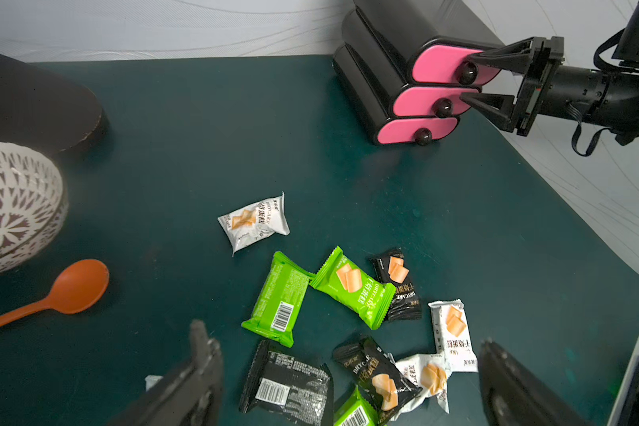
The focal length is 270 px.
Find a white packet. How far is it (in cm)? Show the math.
Location: (253, 222)
Opposite edges: (250, 205), (262, 238)
Apparent size = √((262 - 250)² + (238 - 205)²) = 35 px
Actual size ≈ 4.0 cm
Depth = focal length · actual size / apparent size = 270 · 4.0 / 35 = 30.9 cm
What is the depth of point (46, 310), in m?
0.223
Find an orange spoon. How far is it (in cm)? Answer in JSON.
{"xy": [78, 289], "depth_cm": 22.5}
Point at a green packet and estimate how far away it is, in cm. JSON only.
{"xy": [277, 305], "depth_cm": 27.1}
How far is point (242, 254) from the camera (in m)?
0.299
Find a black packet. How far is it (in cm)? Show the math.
Location: (288, 387)
Opposite edges: (248, 374), (333, 399)
Apparent size = √((333 - 248)² + (399 - 374)²) = 89 px
Actual size ≈ 7.9 cm
Depth = focal length · actual size / apparent size = 270 · 7.9 / 89 = 24.0 cm
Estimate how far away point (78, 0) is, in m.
0.312
